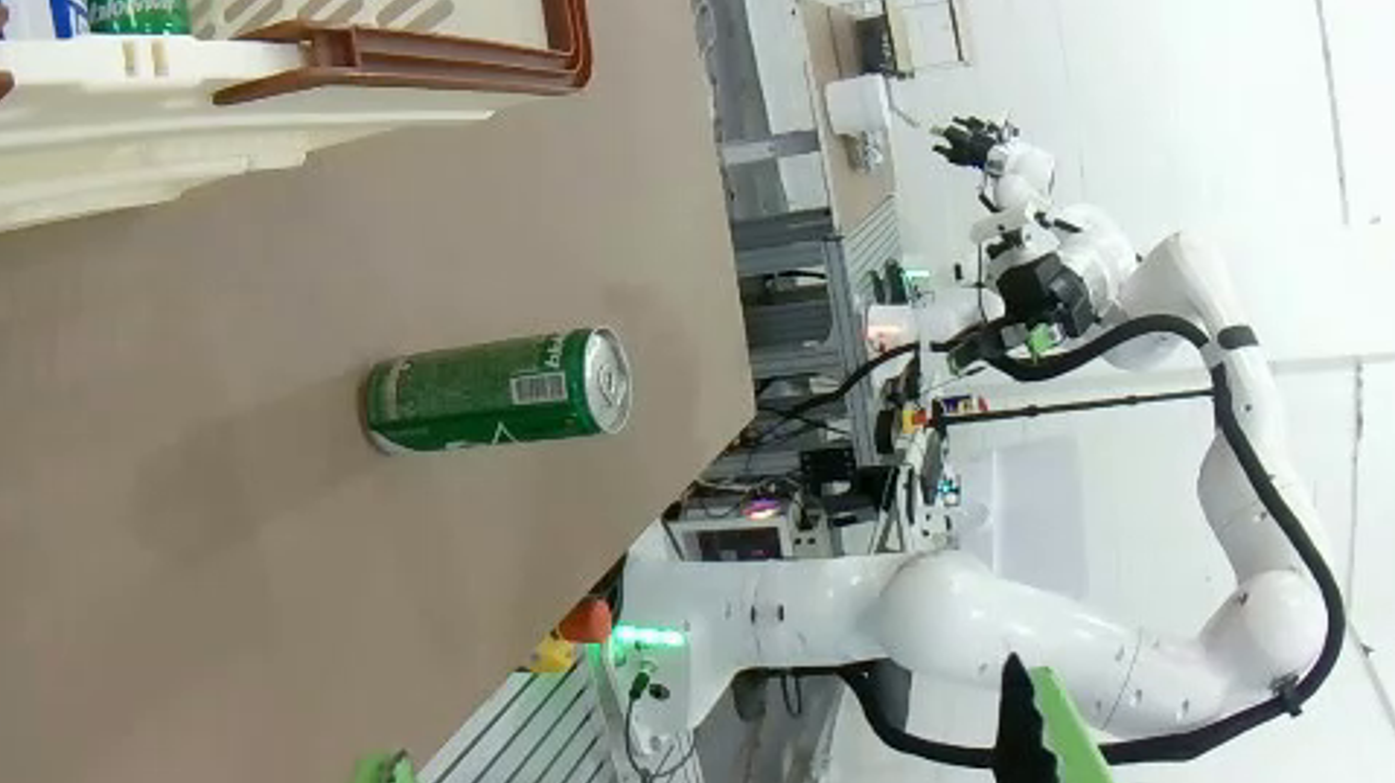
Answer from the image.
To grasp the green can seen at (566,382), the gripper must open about 4.6 cm.
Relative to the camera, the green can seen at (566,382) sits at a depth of 48.1 cm.
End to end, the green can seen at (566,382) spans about 14.0 cm.
